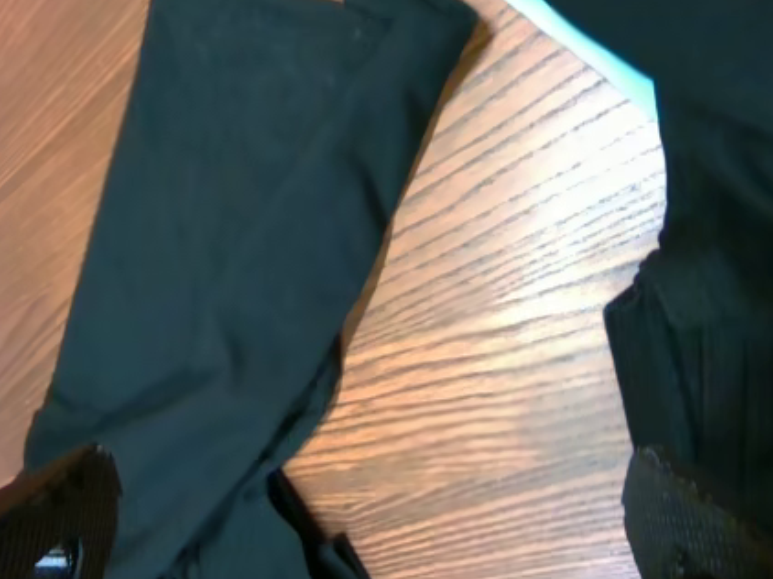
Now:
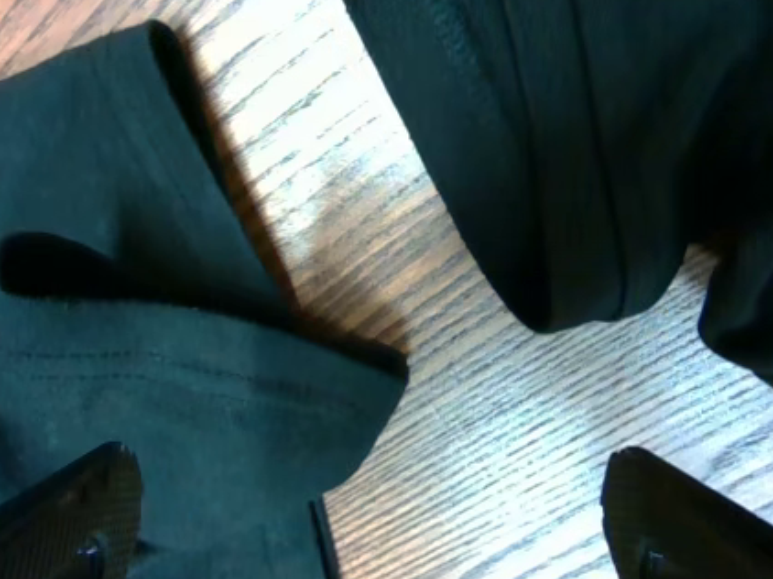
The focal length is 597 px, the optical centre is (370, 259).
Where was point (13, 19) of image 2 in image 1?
[410, 256]
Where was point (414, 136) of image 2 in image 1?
[624, 404]
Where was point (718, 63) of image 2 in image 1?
out of view
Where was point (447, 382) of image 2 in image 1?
[603, 551]
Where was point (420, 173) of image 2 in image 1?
[622, 422]
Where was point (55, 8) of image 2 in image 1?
[435, 259]
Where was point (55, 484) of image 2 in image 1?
on the gripper
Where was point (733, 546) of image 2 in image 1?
on the gripper
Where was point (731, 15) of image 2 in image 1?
out of view
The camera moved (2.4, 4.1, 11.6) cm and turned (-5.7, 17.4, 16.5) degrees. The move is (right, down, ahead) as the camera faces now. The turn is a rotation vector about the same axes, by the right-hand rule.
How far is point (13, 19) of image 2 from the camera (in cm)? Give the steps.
Same point in image 1: (410, 256)
Lens distortion: small
With the camera's turn undone = (410, 256) rotated by (5.7, -17.4, -16.5) degrees = (217, 211)
Parallax in x = 217 − 13 = 204 px
Pixels from centre = 217 − 370 = -153 px
Depth = (focal length × move right − pixels from centre × move ahead) / parallax = (597 × 2.4 − (-153) × 11.6) / 204 = (1432.8 − (-1774.8)) / 204 = 3207.6 / 204 = 15.7 cm
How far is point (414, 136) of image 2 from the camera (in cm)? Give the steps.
Same point in image 1: (624, 404)
Lens distortion: small
With the camera's turn undone = (624, 404) rotated by (5.7, -17.4, -16.5) degrees = (448, 288)
Parallax in y = 288 − 136 = 152 px
Pixels from centre = 288 − 259 = 29 px
Depth = (focal length × move down − pixels from centre × move ahead) / parallax = (597 × 4.1 − 29 × 11.6) / 152 = (2447.7 − 336.4) / 152 = 2111.3 / 152 = 13.9 cm
